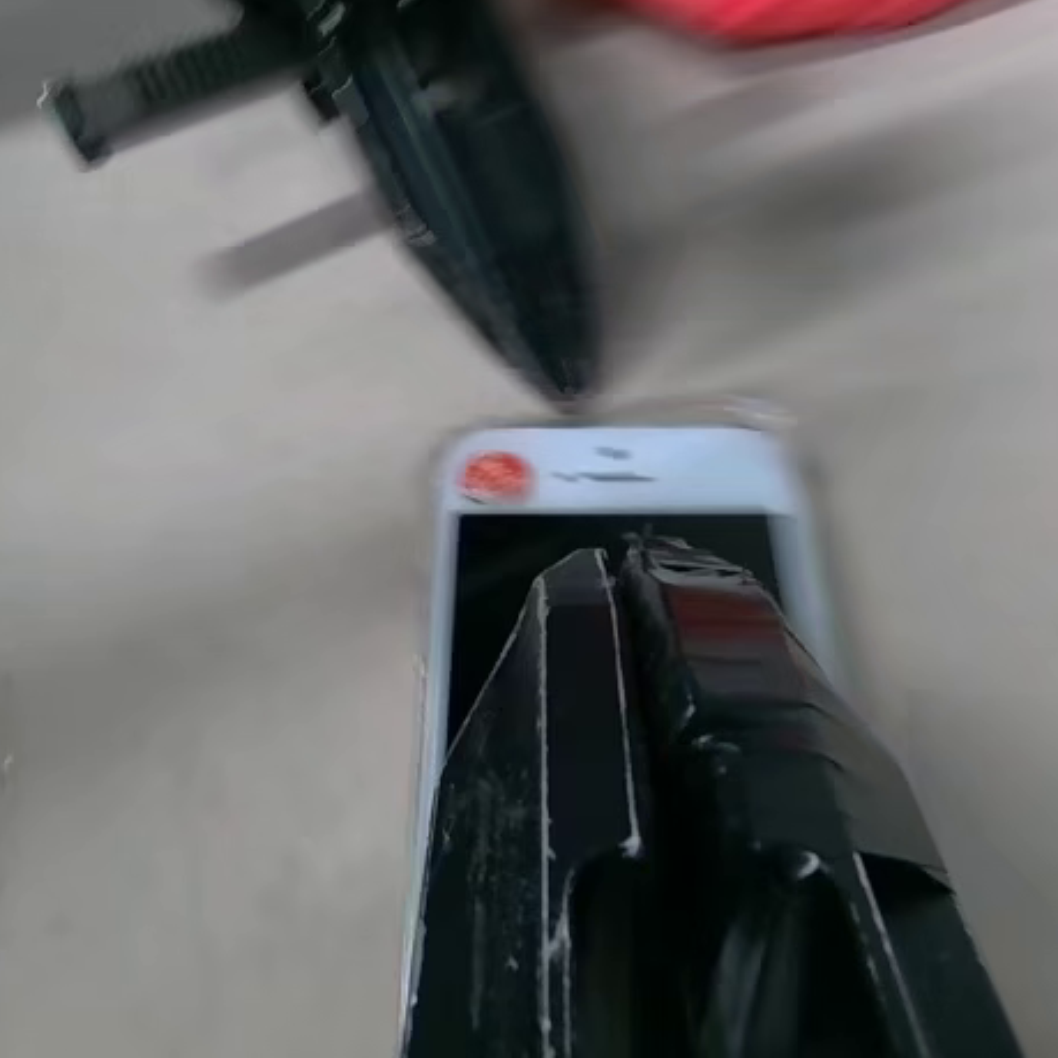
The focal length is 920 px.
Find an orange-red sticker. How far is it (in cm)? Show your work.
Position in the image: (496, 475)
Opposite edges: (462, 478), (531, 478)
Size in the image = 531 - 462 = 69 px
Real size ~ 1.1 cm
Distance = focal length * real size / size in the image = 920 * 1.1 / 69 = 14.7 cm
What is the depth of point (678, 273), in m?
0.170
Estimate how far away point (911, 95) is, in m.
0.185
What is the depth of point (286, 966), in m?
0.120
